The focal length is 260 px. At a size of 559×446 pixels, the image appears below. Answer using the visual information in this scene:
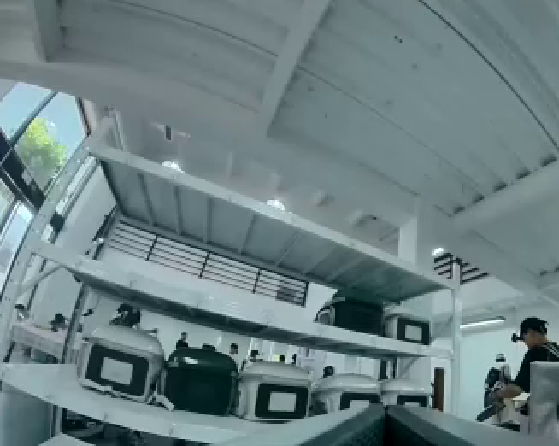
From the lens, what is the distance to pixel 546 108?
1.087 meters

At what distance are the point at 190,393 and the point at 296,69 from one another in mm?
1889

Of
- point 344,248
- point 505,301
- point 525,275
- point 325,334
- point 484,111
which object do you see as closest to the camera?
point 325,334

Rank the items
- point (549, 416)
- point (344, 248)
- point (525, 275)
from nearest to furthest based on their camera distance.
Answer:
1. point (549, 416)
2. point (344, 248)
3. point (525, 275)

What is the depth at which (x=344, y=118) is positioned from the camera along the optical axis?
6.240 ft

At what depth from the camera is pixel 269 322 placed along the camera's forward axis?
0.922 metres

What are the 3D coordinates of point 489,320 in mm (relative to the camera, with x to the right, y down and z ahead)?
(4133, 1889, 3724)

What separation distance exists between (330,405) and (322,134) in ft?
6.266

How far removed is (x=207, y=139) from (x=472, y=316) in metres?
5.454

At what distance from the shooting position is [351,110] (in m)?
1.823

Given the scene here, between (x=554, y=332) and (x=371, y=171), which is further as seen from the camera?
(x=554, y=332)

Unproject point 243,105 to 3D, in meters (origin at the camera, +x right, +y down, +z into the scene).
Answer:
(-0.304, -0.894, 2.049)

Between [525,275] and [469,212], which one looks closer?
[469,212]

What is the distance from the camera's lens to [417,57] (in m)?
1.328

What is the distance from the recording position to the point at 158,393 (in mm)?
883

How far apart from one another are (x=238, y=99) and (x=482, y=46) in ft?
5.494

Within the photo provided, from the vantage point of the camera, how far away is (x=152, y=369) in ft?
3.026

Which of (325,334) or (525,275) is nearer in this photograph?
(325,334)

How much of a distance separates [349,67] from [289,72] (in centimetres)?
39.5

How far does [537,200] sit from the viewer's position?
1.448 m

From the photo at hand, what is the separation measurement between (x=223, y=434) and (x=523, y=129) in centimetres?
244.5

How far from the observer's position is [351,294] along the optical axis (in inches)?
47.47

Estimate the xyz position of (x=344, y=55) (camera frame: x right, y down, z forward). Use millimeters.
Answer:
(325, -1063, 1513)
